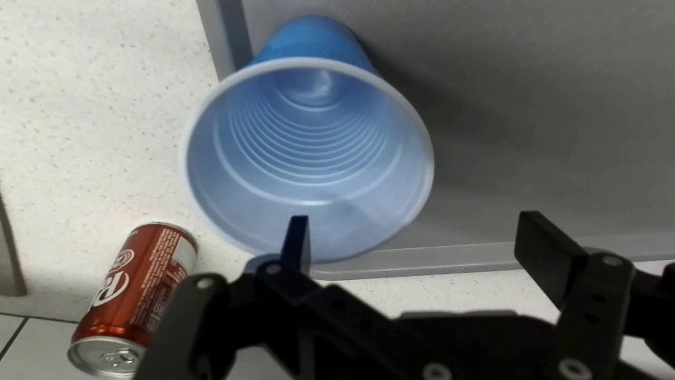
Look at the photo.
So which is further, the red can at 134,295 or point 358,312? Return JSON. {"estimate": "red can at 134,295"}
So which is further, point 198,290 or the tray at 528,131? Return JSON. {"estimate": "tray at 528,131"}
So which is further, point 378,262 or point 511,160? Return JSON. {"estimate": "point 378,262"}
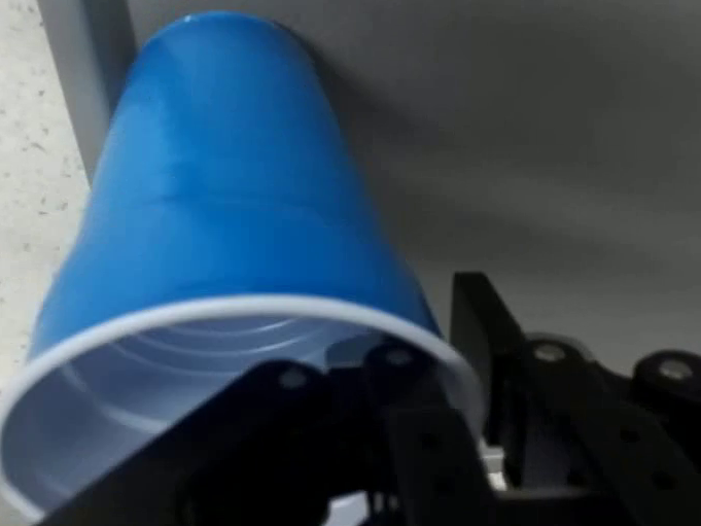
So which is further, point 531,204 or point 210,67? Return JSON. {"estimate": "point 531,204"}
So which is further, point 220,49 or the tray floor at 558,77? Return JSON. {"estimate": "tray floor at 558,77"}
So which is further, point 607,268 or point 130,384? Return JSON. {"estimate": "point 607,268"}
